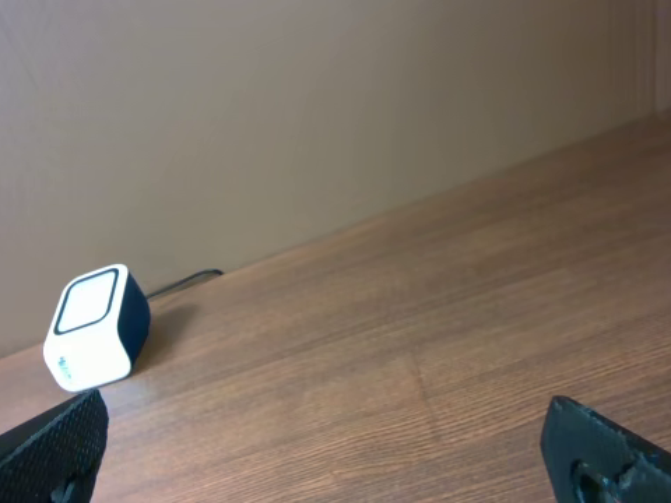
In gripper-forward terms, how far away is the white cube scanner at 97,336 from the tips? Approximately 0.315 meters
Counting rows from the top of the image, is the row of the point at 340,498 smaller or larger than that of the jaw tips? Larger
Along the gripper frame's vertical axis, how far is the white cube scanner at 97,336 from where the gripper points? Down 0.204 meters
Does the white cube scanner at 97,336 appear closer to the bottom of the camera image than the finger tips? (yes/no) No
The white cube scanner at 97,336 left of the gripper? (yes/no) Yes
